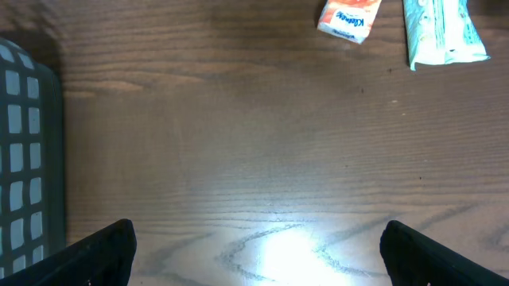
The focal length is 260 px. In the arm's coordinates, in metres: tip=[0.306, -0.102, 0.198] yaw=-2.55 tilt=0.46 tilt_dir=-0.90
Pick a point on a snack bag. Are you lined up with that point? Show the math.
Snack bag: at (347, 18)
Going straight down, the gripper lands at: (262, 172)
Error right in the image ≈ 0.086 m
Error up in the image ≈ 0.165 m
Image right, in the arm's axes = (cos(yaw), sin(yaw)) = (cos(-2.55), sin(-2.55)) = (-0.830, -0.558)
Image up, in the arm's axes = (-sin(yaw), cos(yaw)) = (0.558, -0.830)
Move = error right · image right + error up · image up = 0.086 · (-0.830, -0.558) + 0.165 · (0.558, -0.830) = (0.021, -0.185) m
Goal = tip + move = (0.306, -0.102) + (0.021, -0.185) = (0.327, -0.287) m
Length of the move = √(0.021² + (-0.185)²) = 0.186 m
Lined up (within 0.02 m)? 0.186 ≥ 0.02, so no
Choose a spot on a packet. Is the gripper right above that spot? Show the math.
Packet: at (444, 40)
Going straight down, the gripper lands at: (262, 172)
Error right in the image ≈ 0.191 m
Error up in the image ≈ 0.146 m
Image right, in the arm's axes = (cos(yaw), sin(yaw)) = (cos(-2.55), sin(-2.55)) = (-0.830, -0.558)
Image up, in the arm's axes = (-sin(yaw), cos(yaw)) = (0.558, -0.830)
Move = error right · image right + error up · image up = 0.191 · (-0.830, -0.558) + 0.146 · (0.558, -0.830) = (-0.077, -0.228) m
Goal = tip + move = (0.306, -0.102) + (-0.077, -0.228) = (0.229, -0.330) m
Length of the move = √((-0.077)² + (-0.228)²) = 0.241 m
Lined up (within 0.02 m)? 0.241 ≥ 0.02, so no
